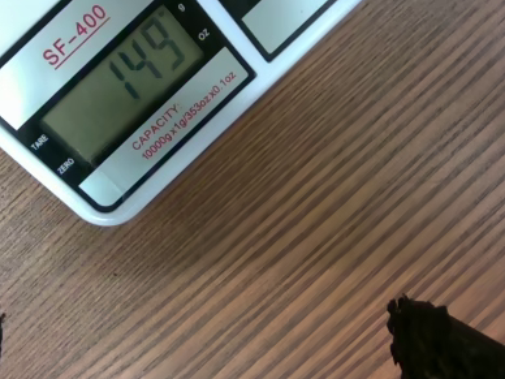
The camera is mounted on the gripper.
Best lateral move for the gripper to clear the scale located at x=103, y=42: right.
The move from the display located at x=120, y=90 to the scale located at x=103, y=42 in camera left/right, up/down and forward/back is 4 mm left, 13 mm up and 5 mm back.
